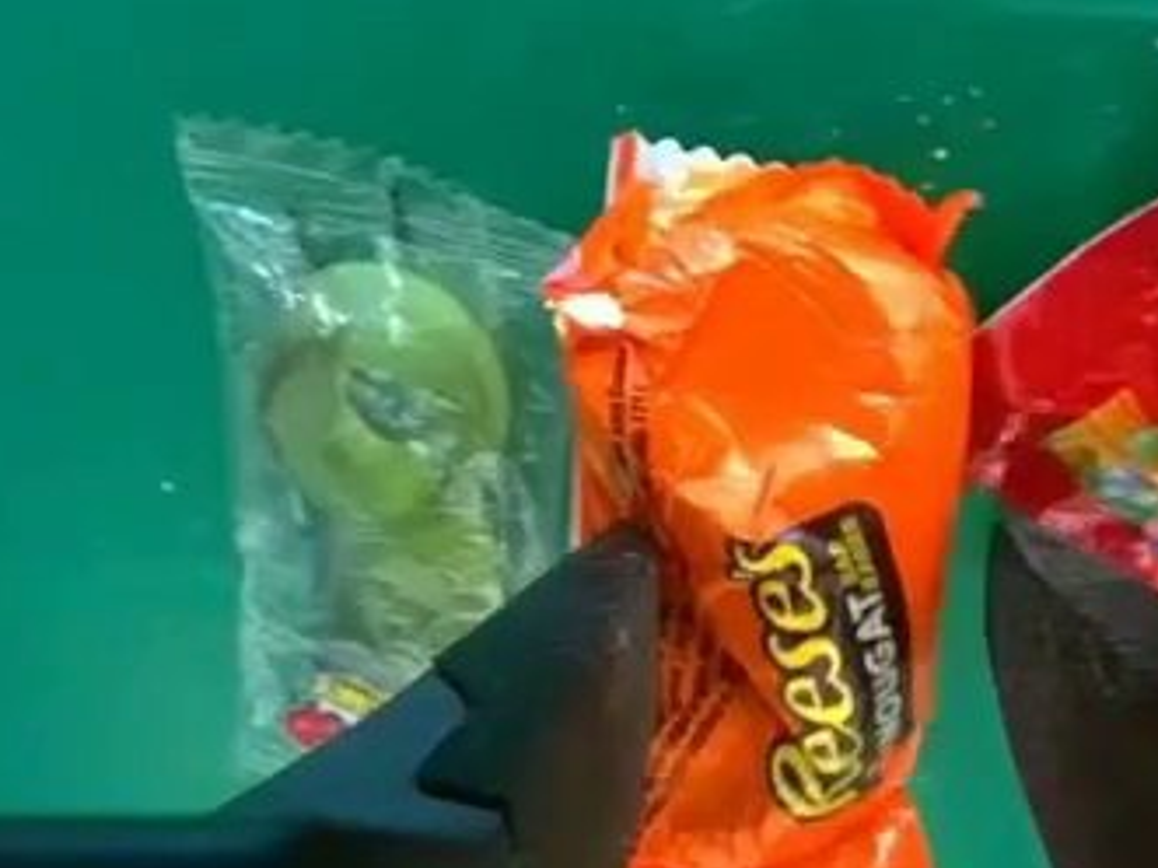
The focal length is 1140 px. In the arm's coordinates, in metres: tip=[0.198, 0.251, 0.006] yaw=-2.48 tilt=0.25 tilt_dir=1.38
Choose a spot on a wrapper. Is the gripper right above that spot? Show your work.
Wrapper: pixel (648, 526)
Where the gripper would land: (853, 586)
Error right in the image ≈ -0.017 m
Error up in the image ≈ 0.012 m
Image right, in the arm's axes = (cos(yaw), sin(yaw)) = (cos(-2.48), sin(-2.48)) = (-0.789, -0.614)
Image up, in the arm's axes = (-sin(yaw), cos(yaw)) = (0.614, -0.789)
Move = error right · image right + error up · image up = -0.017 · (-0.789, -0.614) + 0.012 · (0.614, -0.789) = (0.021, 0.001) m
Target = tip + move = (0.198, 0.251) + (0.021, 0.001) = (0.219, 0.252) m
Distance to move = √(0.021² + 0.001²) = 0.021 m
Lined up (within 0.02 m)? 0.021 ≥ 0.02, so no
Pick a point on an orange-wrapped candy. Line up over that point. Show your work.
Orange-wrapped candy: pixel (785, 470)
Where the gripper would land: (853, 586)
Error right in the image ≈ -0.005 m
Error up in the image ≈ 0.021 m
Image right, in the arm's axes = (cos(yaw), sin(yaw)) = (cos(-2.48), sin(-2.48)) = (-0.789, -0.614)
Image up, in the arm's axes = (-sin(yaw), cos(yaw)) = (0.614, -0.789)
Move = error right · image right + error up · image up = -0.005 · (-0.789, -0.614) + 0.021 · (0.614, -0.789) = (0.017, -0.013) m
Target = tip + move = (0.198, 0.251) + (0.017, -0.013) = (0.215, 0.238) m
Distance to move = √(0.017² + (-0.013)²) = 0.021 m
Lined up before moving (within 0.02 m)? 0.021 ≥ 0.02, so no
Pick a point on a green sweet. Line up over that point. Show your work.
Green sweet: pixel (362, 435)
Where the gripper would land: (853, 586)
Error right in the image ≈ -0.050 m
Error up in the image ≈ 0.011 m
Image right, in the arm's axes = (cos(yaw), sin(yaw)) = (cos(-2.48), sin(-2.48)) = (-0.789, -0.614)
Image up, in the arm's axes = (-sin(yaw), cos(yaw)) = (0.614, -0.789)
Move = error right · image right + error up · image up = -0.050 · (-0.789, -0.614) + 0.011 · (0.614, -0.789) = (0.046, 0.022) m
Target = tip + move = (0.198, 0.251) + (0.046, 0.022) = (0.244, 0.273) m
Distance to move = √(0.046² + 0.022²) = 0.051 m
Lined up before moving (within 0.02 m)? 0.051 ≥ 0.02, so no
